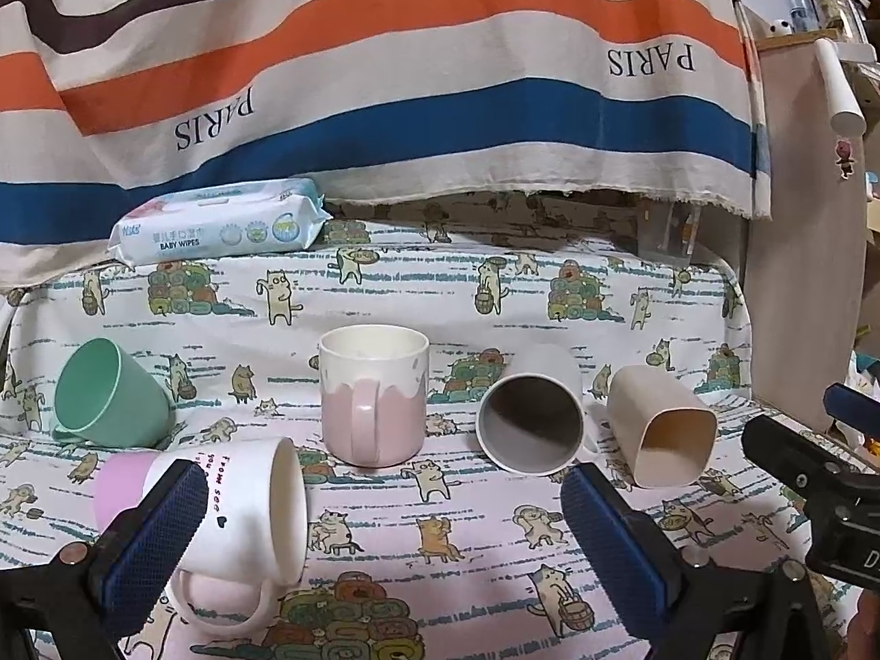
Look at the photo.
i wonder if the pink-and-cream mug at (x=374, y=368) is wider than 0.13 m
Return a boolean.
false

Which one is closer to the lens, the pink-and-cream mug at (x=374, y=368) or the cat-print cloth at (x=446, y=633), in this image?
The cat-print cloth.

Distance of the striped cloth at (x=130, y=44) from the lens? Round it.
The camera is 30 cm from the striped cloth at (x=130, y=44).

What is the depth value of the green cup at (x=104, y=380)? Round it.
Roughly 34 cm from the viewpoint.

